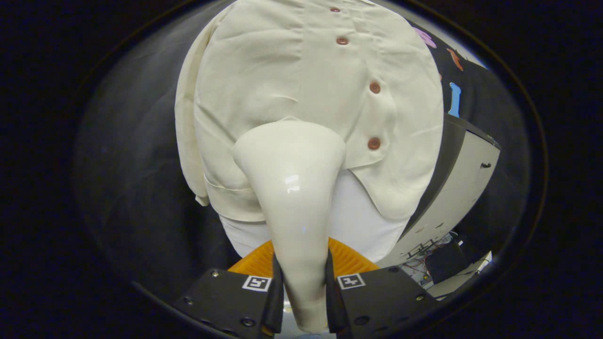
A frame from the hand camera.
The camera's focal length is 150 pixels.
The vector from the lowest brown button near (374, 143) to pixel (207, 118) has a length of 20.0 cm.
The range from the camera to the white under-layer near (358, 221) is 22.0 cm.
The photo places the cream shirt near (301, 84) at a depth of 13.6 cm.
The range from the camera to the sleeve near (186, 127) is 16.4 cm.
In camera coordinates, pixel (348, 91) has a depth of 13.7 cm.
Straight-line distance, the white under-layer near (358, 221) to the sleeve near (186, 127): 30.8 cm.
From the lens, the lowest brown button near (374, 143) is about 16.2 cm away.
